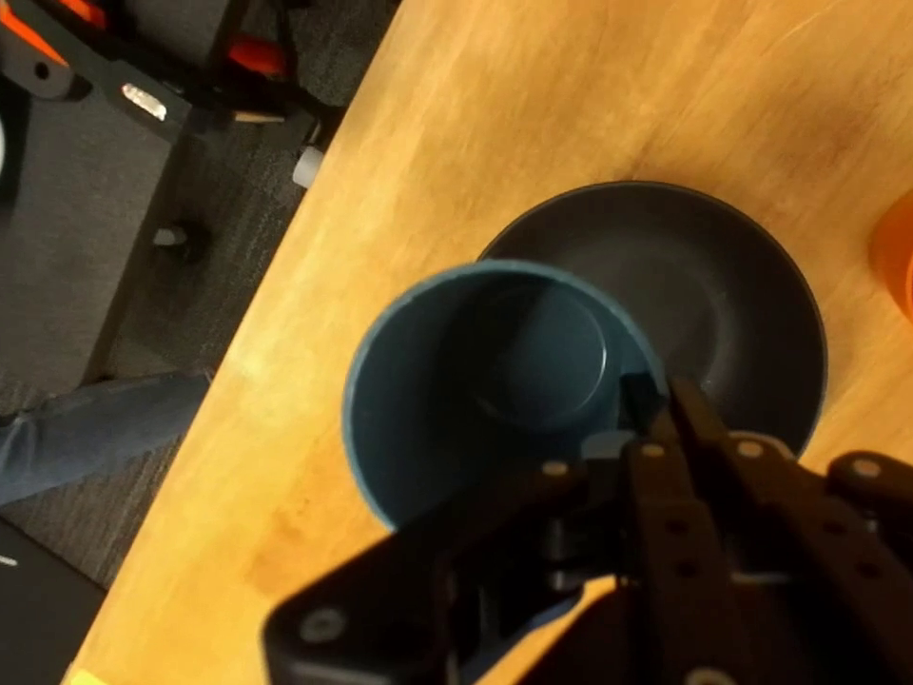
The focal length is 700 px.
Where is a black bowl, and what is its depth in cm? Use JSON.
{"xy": [648, 239], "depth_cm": 35.2}
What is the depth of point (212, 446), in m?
0.442
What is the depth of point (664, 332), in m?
0.371
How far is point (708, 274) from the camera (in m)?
0.354
